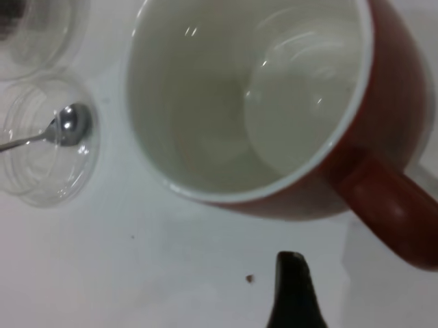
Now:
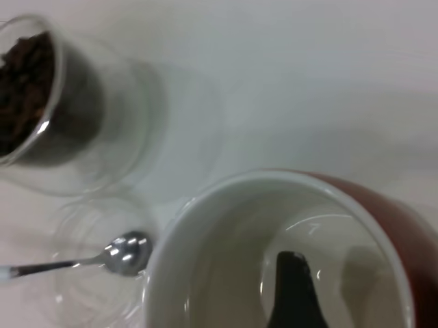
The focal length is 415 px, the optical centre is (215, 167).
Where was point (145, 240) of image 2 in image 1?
[81, 112]
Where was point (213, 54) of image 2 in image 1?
out of view
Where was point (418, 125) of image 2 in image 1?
out of view
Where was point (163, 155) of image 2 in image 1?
[89, 32]
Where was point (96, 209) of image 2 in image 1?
[38, 95]
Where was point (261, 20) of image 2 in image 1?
out of view
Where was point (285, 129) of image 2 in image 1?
out of view
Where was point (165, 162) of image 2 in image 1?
[92, 38]
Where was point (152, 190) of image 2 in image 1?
[83, 67]
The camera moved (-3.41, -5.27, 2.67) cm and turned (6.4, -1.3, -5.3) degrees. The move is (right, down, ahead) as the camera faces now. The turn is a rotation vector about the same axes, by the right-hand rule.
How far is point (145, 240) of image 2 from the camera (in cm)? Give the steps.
Match in image 1: (81, 112)
Lens distortion: small
Corrected for the turn = (81, 112) rotated by (-6.4, 1.3, 5.3) degrees = (96, 147)
Disparity in y = 147 − 240 = -93 px
Pixels from centre = 147 − 167 = -20 px
Depth = (focal length × move down − pixels from centre × move ahead) ÷ disparity = (415 × (-5.27) − (-20) × 2.67) ÷ (-93) = (-2187.05 − (-53.4)) ÷ (-93) = -2133.65 ÷ (-93) = 22.9 cm
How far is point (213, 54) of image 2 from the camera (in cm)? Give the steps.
Match in image 1: out of view, so can't triangulate
Depth by eye ≈ 22.7 cm
